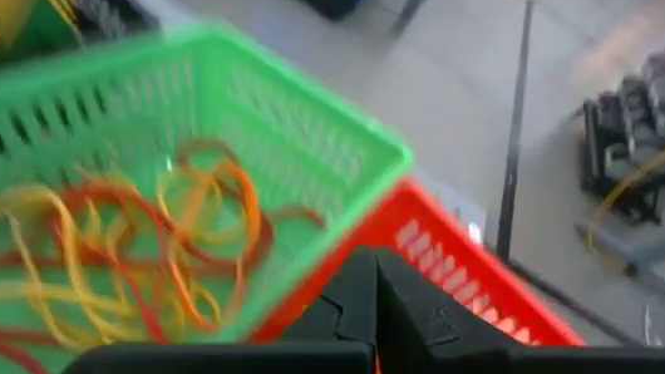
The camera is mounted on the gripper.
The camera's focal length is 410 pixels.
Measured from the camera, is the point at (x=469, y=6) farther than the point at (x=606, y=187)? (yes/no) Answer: Yes.
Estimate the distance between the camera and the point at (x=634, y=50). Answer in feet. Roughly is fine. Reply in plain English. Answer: That's 13 feet.
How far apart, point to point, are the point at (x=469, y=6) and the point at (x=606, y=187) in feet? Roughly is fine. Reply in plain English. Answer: Looks like 6 feet.
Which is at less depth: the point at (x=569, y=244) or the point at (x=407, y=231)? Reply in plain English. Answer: The point at (x=407, y=231) is the nearer one.
